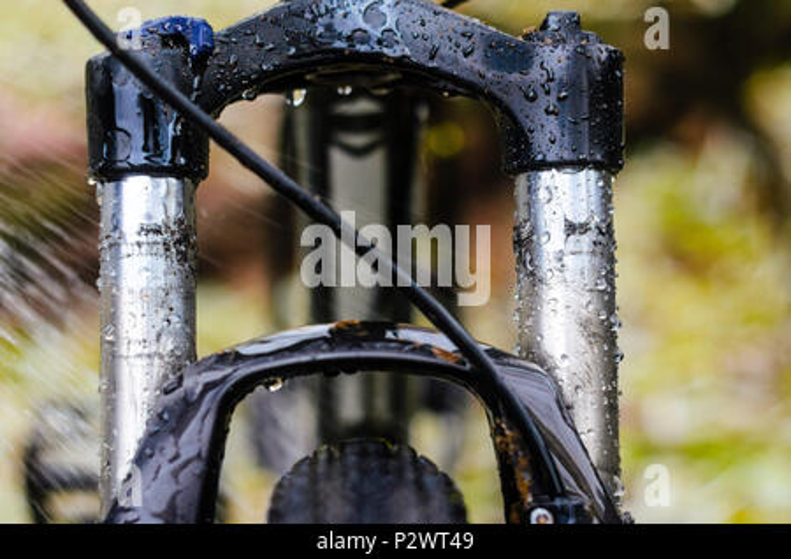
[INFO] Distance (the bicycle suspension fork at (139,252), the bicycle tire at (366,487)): 0.11 m
